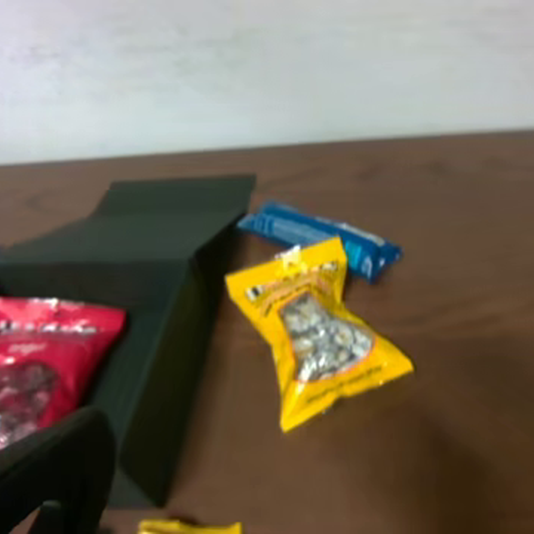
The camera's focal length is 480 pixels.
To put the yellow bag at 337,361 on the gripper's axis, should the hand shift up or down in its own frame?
Down.
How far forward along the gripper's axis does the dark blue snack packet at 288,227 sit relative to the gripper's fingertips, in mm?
394 mm.
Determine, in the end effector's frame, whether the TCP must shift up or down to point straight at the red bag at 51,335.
Down.
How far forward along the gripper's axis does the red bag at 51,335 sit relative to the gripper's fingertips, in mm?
275 mm.
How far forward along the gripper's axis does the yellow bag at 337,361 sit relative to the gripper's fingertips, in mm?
242 mm.
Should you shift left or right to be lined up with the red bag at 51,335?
Left.
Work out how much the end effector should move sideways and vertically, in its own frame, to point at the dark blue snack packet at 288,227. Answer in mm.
Left 57 mm, then down 99 mm.
